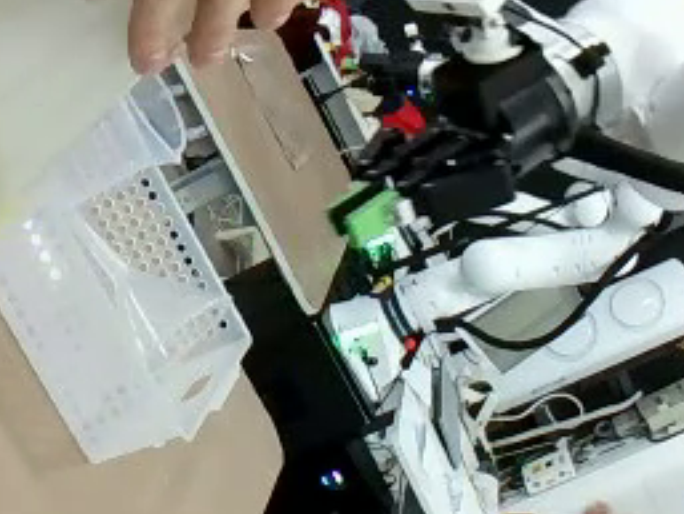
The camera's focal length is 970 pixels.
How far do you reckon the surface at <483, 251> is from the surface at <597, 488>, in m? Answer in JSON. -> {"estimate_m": 2.94}
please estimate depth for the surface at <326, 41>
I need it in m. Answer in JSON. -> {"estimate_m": 3.82}
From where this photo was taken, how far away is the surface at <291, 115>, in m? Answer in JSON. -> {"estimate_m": 2.38}
